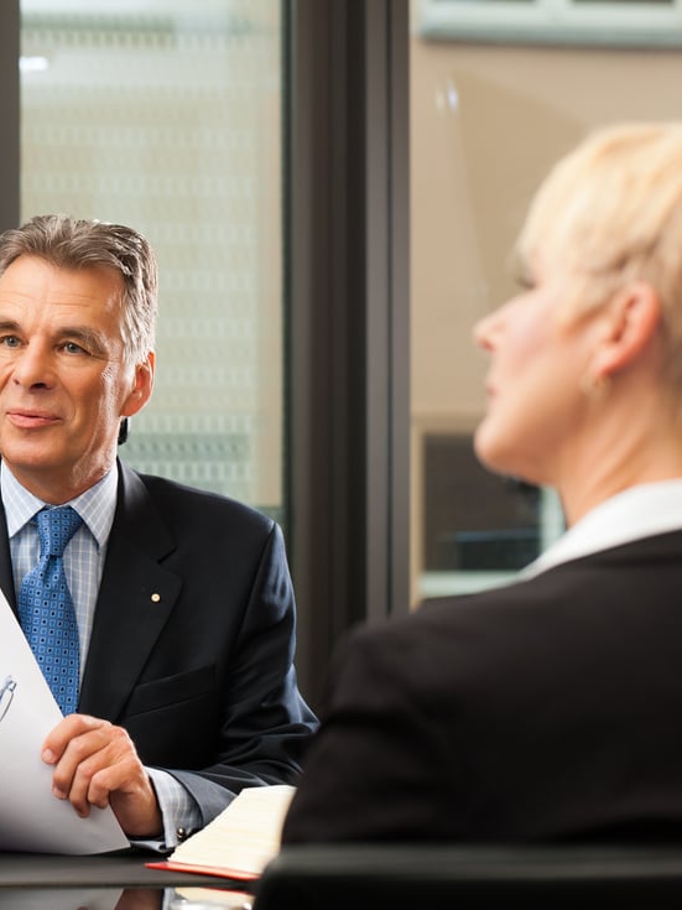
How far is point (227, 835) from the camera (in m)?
2.967
